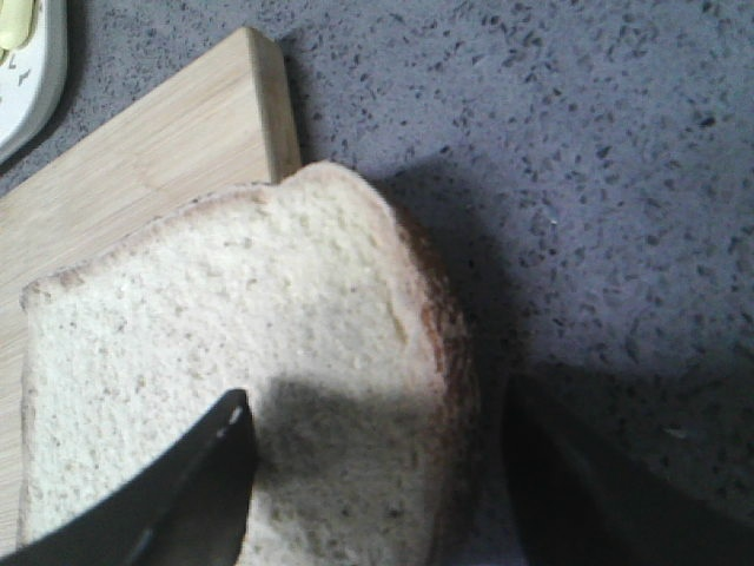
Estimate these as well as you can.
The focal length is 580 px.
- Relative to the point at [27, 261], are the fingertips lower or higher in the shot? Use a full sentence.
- In the shot, the fingertips appear lower than the point at [27, 261].
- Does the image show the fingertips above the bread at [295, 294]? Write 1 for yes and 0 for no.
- 0.
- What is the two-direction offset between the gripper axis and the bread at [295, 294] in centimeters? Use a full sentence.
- Aiming the tool tip at the bread at [295, 294] without moving forward requires 2.1 centimeters to the left and 2.0 centimeters up.
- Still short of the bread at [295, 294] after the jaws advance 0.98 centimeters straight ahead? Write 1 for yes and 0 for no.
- 1
